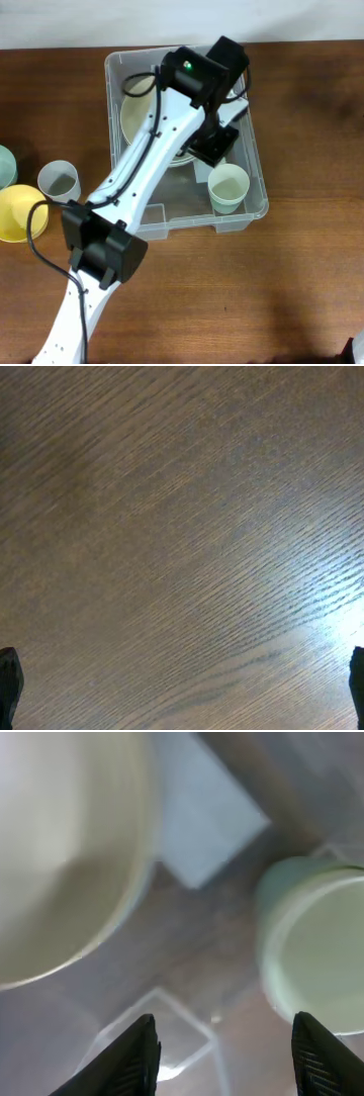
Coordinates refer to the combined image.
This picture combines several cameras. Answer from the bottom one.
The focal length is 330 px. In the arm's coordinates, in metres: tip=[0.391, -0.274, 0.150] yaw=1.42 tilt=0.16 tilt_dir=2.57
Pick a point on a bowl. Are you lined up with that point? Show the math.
Bowl: at (5, 852)
Going straight down, the gripper lands at: (214, 896)
Offset right in the picture ≈ -0.128 m
Offset up in the picture ≈ 0.036 m
Picture right, in the arm's axes = (cos(yaw), sin(yaw)) = (cos(1.42), sin(1.42)) = (0.150, 0.989)
Picture up, in the arm's axes = (-sin(yaw), cos(yaw)) = (-0.989, 0.150)
Move = offset right × picture right + offset up × picture up = -0.128 × (0.150, 0.989) + 0.036 × (-0.989, 0.150) = (-0.055, -0.121) m
Goal = tip + move = (0.391, -0.274) + (-0.055, -0.121) = (0.336, -0.395) m
Length of the move = √((-0.055)² + (-0.121)²) = 0.133 m
Lined up (within 0.02 m)? 0.133 ≥ 0.02, so no
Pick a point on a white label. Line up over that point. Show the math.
White label: at (206, 818)
Going straight down, the gripper lands at: (214, 896)
Offset right in the picture ≈ -0.005 m
Offset up in the picture ≈ 0.056 m
Picture right, in the arm's axes = (cos(yaw), sin(yaw)) = (cos(1.42), sin(1.42)) = (0.150, 0.989)
Picture up, in the arm's axes = (-sin(yaw), cos(yaw)) = (-0.989, 0.150)
Move = offset right × picture right + offset up × picture up = -0.005 × (0.150, 0.989) + 0.056 × (-0.989, 0.150) = (-0.056, 0.003) m
Goal = tip + move = (0.391, -0.274) + (-0.056, 0.003) = (0.335, -0.271) m
Length of the move = √((-0.056)² + 0.003²) = 0.056 m
Lined up before moving (within 0.02 m)? 0.056 ≥ 0.02, so no
